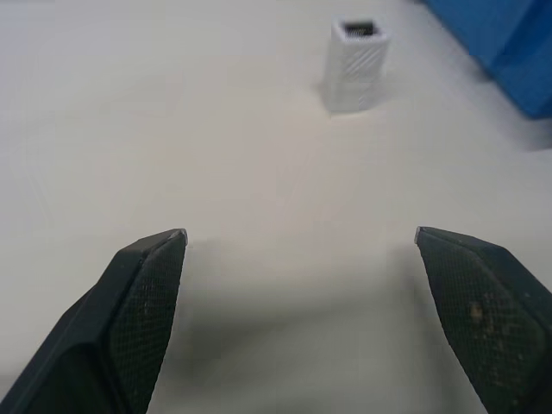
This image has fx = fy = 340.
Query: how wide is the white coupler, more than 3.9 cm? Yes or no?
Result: No
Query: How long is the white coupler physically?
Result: 4.0 cm
